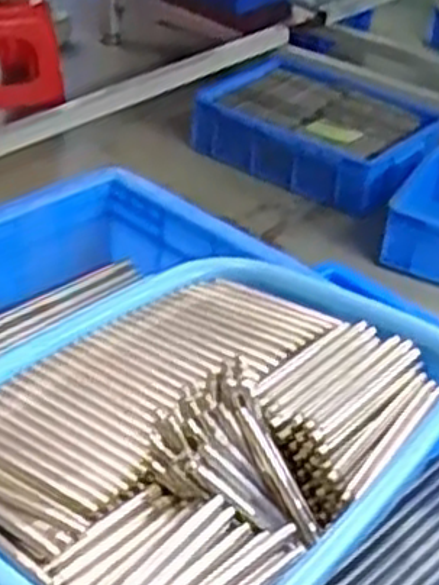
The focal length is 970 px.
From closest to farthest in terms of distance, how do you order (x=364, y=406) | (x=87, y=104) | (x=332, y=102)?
1. (x=364, y=406)
2. (x=87, y=104)
3. (x=332, y=102)

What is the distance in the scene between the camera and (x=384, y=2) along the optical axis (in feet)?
8.161

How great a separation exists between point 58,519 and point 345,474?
14.7cm

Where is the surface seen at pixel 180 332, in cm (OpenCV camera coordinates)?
(-2.3, 2.3, 56.2)

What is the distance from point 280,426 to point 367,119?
1.593 m

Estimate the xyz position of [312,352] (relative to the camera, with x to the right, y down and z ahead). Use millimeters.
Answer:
(52, 34, 543)

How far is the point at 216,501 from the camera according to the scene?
438 mm

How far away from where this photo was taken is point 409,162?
1.781 meters

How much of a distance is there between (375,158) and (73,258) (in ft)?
3.755

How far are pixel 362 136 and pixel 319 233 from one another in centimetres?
26.2

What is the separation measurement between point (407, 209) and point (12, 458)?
4.102 feet

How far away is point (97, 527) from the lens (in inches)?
16.63

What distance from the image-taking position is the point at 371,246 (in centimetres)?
165.2

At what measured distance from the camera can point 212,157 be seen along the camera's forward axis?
1.890 m

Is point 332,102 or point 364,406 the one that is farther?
point 332,102

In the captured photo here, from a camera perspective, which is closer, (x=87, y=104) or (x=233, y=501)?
(x=233, y=501)

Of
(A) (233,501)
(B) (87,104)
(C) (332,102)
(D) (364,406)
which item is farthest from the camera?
(C) (332,102)

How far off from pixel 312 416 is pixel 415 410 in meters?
0.055

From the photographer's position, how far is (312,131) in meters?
1.865

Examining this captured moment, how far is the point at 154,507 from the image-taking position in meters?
0.446

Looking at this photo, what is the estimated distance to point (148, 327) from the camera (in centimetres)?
55.6

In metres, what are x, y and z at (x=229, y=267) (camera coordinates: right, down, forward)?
(0.006, -0.015, 0.609)
